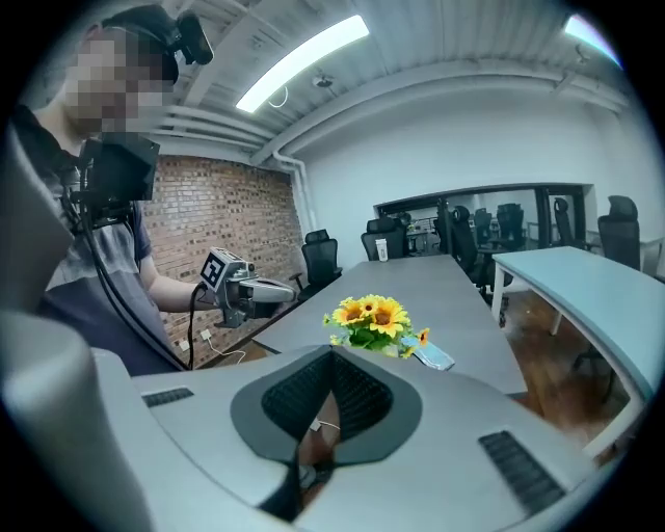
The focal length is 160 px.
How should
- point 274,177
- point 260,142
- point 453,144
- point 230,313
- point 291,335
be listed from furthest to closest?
point 274,177 → point 260,142 → point 453,144 → point 291,335 → point 230,313

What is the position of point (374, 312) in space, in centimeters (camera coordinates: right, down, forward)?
(8.5, 9.4, 29.2)

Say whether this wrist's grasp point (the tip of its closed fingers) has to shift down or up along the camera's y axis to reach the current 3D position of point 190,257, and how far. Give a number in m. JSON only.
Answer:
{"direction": "up", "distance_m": 0.121}

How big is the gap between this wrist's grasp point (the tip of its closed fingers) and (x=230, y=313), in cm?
23.2

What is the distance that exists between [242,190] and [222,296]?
2.048 m

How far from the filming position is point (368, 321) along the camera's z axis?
0.289m

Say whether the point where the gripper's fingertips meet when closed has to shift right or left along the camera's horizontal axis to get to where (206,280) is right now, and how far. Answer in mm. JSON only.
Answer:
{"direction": "left", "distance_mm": 227}

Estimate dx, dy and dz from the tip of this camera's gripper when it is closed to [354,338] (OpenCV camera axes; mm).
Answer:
(54, 92, 181)

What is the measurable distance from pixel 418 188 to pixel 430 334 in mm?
1869

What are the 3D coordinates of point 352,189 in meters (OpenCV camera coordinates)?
(0.305, -1.032, 2.041)

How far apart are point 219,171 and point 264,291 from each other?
6.842ft

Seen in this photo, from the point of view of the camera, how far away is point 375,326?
26.8 centimetres

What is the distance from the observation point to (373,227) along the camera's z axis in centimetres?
179.8

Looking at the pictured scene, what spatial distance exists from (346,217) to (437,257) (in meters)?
1.417

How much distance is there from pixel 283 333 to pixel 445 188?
6.979 feet

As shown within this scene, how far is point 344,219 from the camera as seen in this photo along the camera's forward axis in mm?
2209

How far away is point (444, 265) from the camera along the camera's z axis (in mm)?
849

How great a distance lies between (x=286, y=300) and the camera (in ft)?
0.865

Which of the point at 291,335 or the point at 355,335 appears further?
the point at 291,335

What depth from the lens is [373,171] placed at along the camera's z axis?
184.8cm

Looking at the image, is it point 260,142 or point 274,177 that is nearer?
point 260,142

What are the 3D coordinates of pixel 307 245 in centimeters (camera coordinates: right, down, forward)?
(-31.2, -24.2, 204.3)

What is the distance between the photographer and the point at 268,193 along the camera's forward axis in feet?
6.939

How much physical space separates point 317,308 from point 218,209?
1.678 meters

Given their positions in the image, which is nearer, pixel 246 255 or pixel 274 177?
pixel 246 255

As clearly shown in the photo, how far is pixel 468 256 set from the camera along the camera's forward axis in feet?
4.167

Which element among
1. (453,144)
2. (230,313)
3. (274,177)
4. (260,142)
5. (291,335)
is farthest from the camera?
(274,177)
